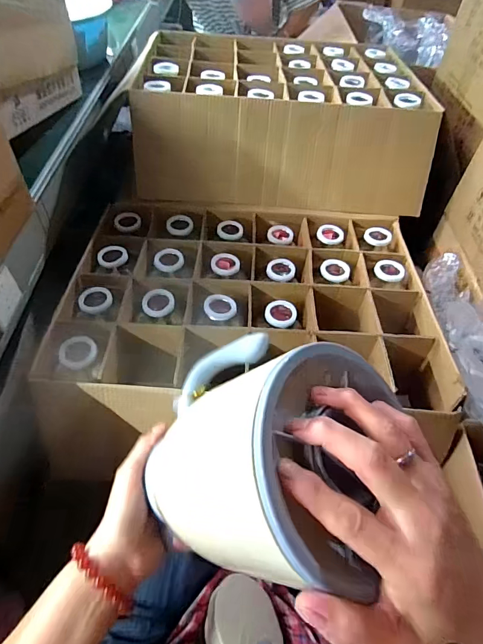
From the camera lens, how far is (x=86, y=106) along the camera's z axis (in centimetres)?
90.0

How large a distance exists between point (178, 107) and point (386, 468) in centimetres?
80.3

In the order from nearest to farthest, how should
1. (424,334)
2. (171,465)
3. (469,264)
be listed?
(171,465) < (424,334) < (469,264)

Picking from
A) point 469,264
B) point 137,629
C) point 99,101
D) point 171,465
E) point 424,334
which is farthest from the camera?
point 99,101

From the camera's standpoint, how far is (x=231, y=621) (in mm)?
407

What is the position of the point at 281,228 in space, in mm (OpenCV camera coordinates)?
(88, -210, 878)

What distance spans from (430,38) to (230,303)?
1368 mm

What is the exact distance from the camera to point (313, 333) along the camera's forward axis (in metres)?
0.695

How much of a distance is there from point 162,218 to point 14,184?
0.327m

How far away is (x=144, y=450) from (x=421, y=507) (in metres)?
0.254

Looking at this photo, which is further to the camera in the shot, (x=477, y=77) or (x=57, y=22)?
(x=477, y=77)

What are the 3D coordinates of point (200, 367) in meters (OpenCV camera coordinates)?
(-0.041, 0.044, 0.415)

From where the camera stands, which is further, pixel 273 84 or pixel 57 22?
pixel 273 84

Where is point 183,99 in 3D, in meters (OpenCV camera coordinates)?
(-0.118, -0.455, 0.790)

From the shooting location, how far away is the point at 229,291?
0.747 metres

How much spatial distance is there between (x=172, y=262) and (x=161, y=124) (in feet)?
0.967

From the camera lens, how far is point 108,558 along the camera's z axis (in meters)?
0.351

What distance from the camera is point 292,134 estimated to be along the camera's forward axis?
0.841 meters

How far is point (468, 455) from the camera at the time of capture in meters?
0.639

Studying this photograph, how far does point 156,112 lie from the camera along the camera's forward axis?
0.796 m

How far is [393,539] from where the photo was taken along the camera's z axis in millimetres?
209

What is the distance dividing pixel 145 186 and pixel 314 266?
40.0 centimetres

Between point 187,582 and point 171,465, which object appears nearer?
point 171,465
